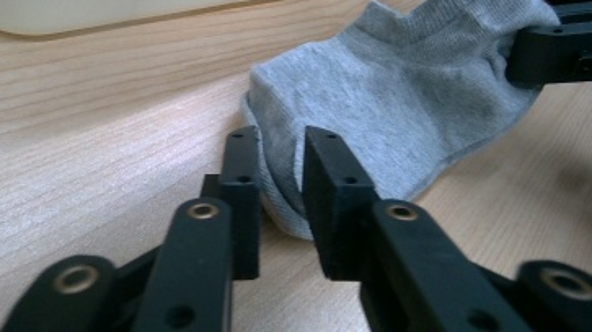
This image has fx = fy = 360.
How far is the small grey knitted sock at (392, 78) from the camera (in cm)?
16.9
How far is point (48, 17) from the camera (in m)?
0.123
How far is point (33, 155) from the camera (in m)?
0.107
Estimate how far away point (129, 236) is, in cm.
10.4
